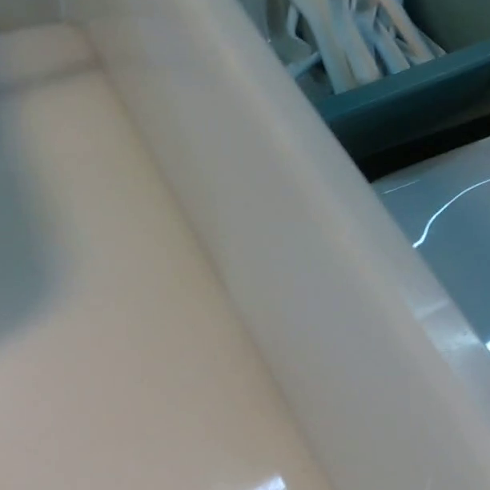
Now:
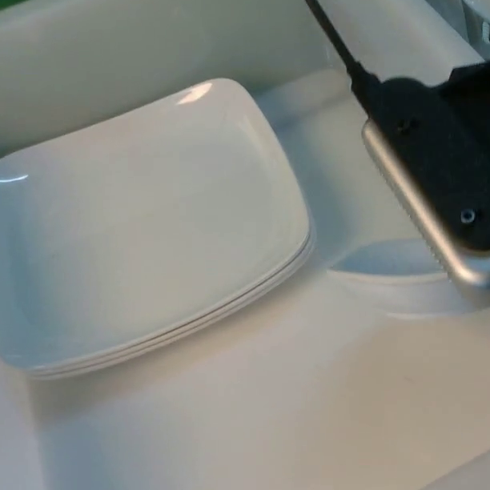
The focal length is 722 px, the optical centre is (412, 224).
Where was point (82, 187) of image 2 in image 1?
out of view
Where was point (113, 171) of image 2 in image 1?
out of view
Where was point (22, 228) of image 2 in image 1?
out of view
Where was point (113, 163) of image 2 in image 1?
out of view
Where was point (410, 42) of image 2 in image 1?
[175, 17]
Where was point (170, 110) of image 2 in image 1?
out of view
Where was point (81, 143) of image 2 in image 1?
out of view
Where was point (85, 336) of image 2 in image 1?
out of view
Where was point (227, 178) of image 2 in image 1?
out of view
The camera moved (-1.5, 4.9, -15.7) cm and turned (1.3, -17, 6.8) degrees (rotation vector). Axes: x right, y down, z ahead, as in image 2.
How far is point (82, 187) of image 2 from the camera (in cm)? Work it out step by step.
Match in image 1: out of view, so can't triangulate
Depth by eye ≈ 60.7 cm
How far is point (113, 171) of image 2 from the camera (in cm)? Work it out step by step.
Match in image 1: out of view, so can't triangulate
Depth by eye ≈ 61.4 cm
